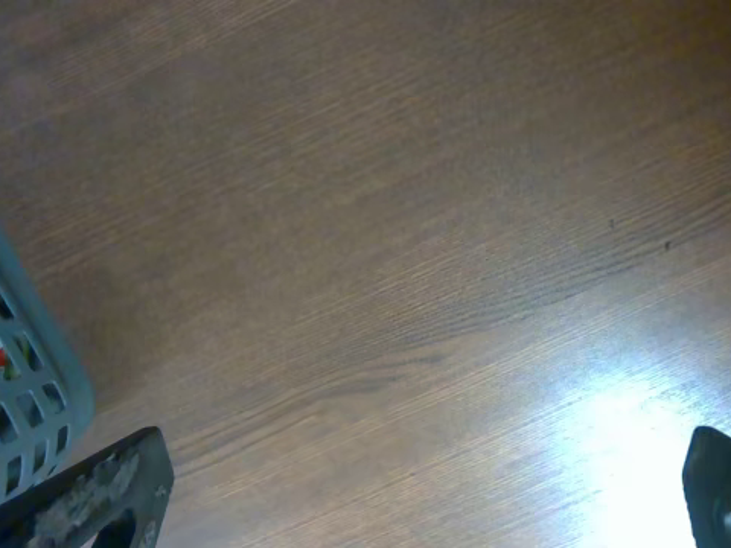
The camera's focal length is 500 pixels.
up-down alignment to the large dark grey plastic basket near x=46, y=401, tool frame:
down by 0.13m
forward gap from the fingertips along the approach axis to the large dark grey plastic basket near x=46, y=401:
0.17m
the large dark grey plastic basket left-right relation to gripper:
left
